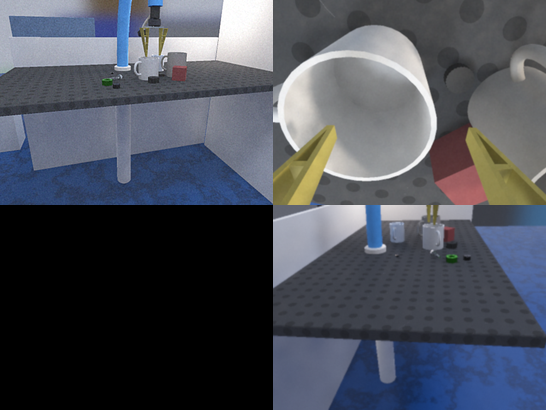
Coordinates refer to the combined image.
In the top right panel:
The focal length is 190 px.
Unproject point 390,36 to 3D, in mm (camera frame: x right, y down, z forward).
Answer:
(-14, -46, 136)

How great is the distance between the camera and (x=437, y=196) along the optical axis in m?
0.29

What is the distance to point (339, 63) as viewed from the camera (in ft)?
0.59

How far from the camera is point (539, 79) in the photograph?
161 mm

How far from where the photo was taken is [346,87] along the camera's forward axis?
0.628 feet

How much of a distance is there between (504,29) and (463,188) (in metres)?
0.16

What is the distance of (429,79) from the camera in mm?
194

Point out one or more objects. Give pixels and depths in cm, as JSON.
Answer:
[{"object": "cube", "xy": [456, 169], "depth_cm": 18.2}, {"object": "mug", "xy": [359, 104], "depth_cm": 20.1}]

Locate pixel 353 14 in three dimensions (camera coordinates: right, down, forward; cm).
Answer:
(-4.8, -7.6, 16.4)

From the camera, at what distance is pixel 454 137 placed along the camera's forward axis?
21.7 centimetres

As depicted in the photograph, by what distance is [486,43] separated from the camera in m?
0.18

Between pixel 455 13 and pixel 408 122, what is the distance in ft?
0.33

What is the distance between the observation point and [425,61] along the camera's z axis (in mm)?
186
